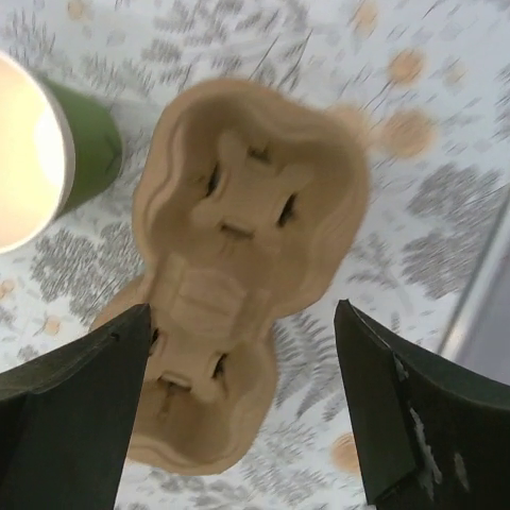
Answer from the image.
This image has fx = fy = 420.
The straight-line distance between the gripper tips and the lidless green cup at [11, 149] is 141 millimeters.
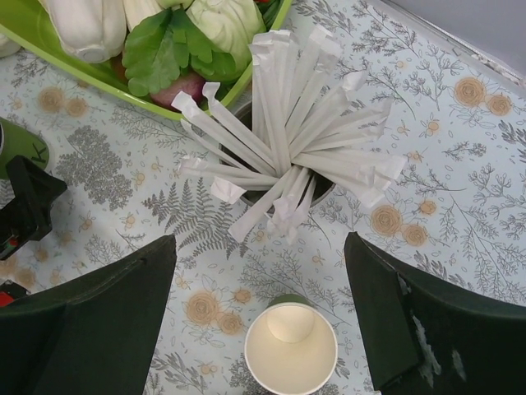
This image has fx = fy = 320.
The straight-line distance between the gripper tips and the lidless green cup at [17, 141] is 377 millimeters.
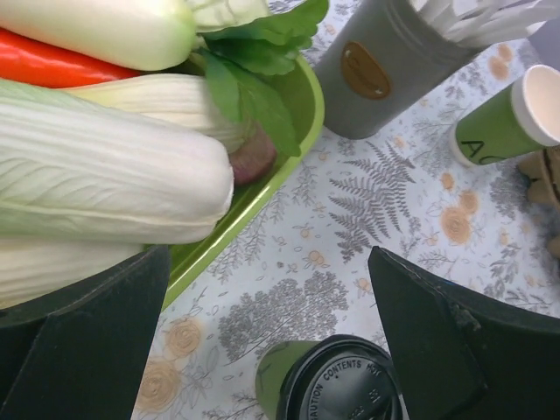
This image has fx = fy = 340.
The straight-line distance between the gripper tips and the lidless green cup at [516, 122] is 342 millimeters.
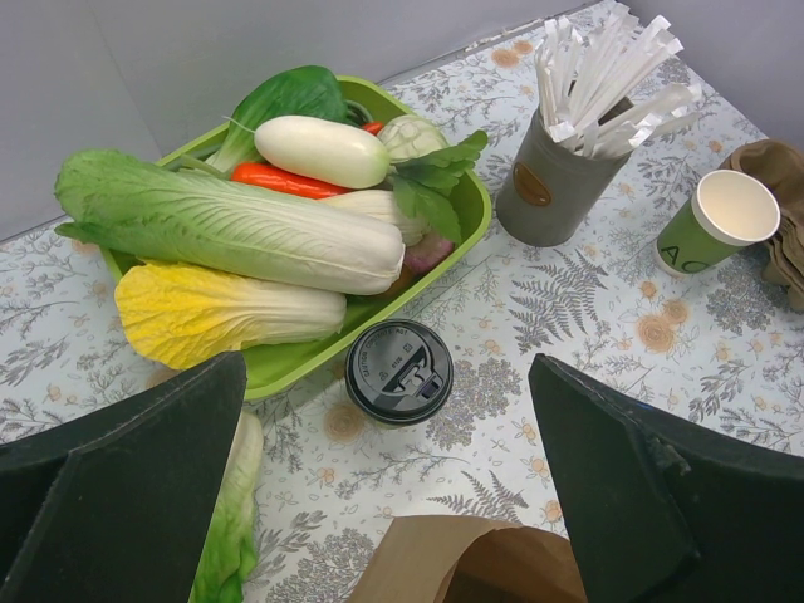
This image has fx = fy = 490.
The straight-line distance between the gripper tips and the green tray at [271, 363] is 368 millimeters.
